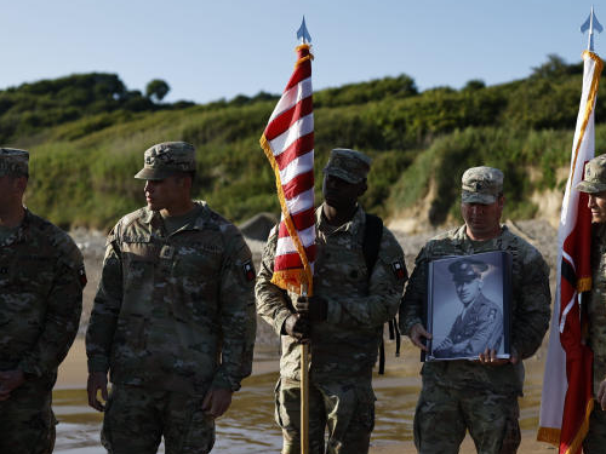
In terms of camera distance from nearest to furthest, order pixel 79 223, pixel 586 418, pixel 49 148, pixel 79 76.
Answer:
pixel 586 418 → pixel 79 223 → pixel 49 148 → pixel 79 76

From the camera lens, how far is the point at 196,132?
38.5 m

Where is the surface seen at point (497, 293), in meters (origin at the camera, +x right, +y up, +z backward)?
(1.17, -0.40, -5.70)

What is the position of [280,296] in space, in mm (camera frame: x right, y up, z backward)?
(-140, -439, -6161)

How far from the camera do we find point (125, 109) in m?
57.6

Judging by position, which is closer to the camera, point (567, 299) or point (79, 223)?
point (567, 299)

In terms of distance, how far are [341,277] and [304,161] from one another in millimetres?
756

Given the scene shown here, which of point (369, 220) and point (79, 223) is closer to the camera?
point (369, 220)

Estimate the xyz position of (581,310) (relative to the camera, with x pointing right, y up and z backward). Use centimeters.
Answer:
(165, -49, -557)

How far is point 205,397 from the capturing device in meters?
5.46

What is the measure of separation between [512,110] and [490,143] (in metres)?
5.00

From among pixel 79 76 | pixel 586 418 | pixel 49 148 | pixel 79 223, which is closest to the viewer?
pixel 586 418

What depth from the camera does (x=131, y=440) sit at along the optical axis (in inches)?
216

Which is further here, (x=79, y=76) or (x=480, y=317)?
(x=79, y=76)

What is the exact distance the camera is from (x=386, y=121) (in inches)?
1338

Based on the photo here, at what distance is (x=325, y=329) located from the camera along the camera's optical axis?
5952 millimetres

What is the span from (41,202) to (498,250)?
1270 inches

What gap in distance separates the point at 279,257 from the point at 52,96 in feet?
199

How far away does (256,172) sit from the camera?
3273 centimetres

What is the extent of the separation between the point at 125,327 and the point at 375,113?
29754 mm

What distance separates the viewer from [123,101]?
63609 mm

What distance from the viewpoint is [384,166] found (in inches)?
1131

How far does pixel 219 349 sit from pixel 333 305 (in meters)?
0.72
